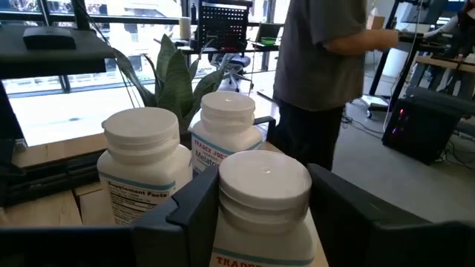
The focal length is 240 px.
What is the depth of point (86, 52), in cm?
67.9
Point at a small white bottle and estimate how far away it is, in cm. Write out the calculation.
Position in the image: (266, 236)
Edges: (220, 208), (307, 208)
Size in the image = 307 − 220 = 87 px
Real size ≈ 3.3 cm
Distance from the camera = focal length × real size / size in the image = 240 × 3.3 / 87 = 9.1 cm
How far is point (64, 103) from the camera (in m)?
2.793
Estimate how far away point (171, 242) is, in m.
0.050
